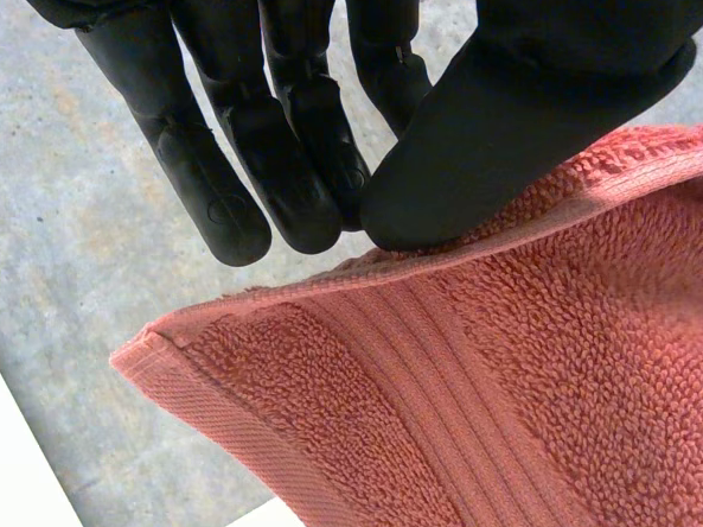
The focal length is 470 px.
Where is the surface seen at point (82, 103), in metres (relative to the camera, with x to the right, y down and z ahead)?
(-0.358, -0.213, 0.622)

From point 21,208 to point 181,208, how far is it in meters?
0.20

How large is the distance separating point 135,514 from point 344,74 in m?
0.65

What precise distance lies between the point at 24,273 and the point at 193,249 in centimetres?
21.5

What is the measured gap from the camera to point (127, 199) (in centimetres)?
62.3

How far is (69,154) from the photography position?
61.8 cm

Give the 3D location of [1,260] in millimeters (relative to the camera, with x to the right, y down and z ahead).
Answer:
(-450, -4, 605)

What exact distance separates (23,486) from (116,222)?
12.74 inches

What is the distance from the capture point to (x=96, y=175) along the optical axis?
62.0 centimetres

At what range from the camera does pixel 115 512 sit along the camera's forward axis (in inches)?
23.78

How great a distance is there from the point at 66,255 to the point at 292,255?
29.2 centimetres

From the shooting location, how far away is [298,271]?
25.12 inches

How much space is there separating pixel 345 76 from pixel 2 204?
0.48m

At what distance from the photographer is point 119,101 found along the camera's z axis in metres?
0.63

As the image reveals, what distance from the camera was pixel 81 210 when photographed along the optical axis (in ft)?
2.02

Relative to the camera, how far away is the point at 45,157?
0.61 meters

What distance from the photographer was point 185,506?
612 millimetres

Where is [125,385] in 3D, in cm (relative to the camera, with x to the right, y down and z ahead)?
(-29.5, 15.9, 61.2)
